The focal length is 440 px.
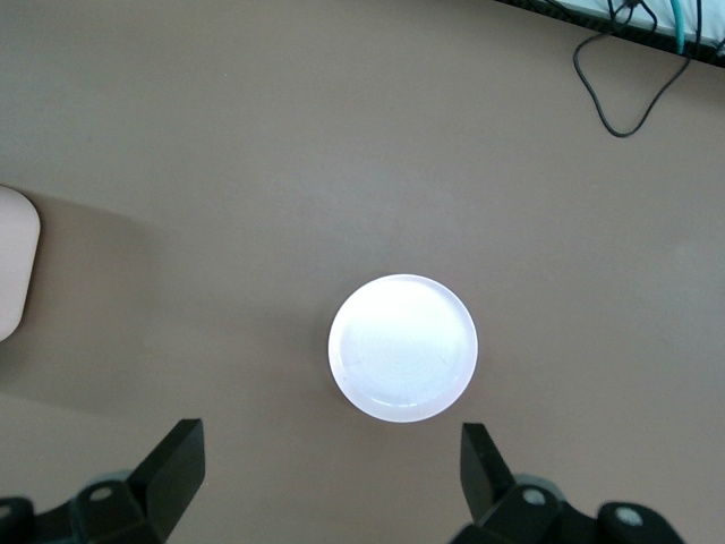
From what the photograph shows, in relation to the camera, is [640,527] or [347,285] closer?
[640,527]

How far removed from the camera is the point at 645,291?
55.7cm

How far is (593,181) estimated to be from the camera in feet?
1.808

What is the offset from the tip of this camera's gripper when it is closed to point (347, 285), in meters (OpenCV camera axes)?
(-0.012, -0.046, 0.391)

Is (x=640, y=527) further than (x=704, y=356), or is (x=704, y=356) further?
(x=704, y=356)

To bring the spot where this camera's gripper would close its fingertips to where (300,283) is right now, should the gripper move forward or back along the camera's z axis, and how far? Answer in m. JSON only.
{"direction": "forward", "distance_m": 0.391}

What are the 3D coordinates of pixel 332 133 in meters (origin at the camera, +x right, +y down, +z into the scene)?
(-0.041, -0.176, 0.547)

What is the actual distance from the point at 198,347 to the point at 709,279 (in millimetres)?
659

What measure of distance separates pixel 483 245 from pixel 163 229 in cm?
40.3

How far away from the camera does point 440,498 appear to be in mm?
567

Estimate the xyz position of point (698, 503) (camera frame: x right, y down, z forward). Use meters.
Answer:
(0.435, 0.301, 0.569)

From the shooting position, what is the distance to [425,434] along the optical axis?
56.3 cm

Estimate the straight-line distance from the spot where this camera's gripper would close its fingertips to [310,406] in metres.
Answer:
0.416

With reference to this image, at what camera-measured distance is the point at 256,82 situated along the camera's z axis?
54.3cm

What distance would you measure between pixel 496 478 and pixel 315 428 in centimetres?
48.1

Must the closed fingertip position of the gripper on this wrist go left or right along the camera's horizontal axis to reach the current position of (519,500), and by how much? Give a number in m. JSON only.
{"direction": "right", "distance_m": 0.048}

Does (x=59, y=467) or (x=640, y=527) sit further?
(x=59, y=467)

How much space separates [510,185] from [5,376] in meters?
0.689

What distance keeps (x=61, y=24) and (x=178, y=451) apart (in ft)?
2.080

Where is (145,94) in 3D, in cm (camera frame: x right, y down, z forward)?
(-27.5, -22.4, 54.3)

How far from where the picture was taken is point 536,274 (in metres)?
0.555

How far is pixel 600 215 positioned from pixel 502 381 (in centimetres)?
24.5

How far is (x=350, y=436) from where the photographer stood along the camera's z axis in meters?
0.563

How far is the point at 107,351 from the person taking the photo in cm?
55.6

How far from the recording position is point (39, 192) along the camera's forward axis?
54.7cm
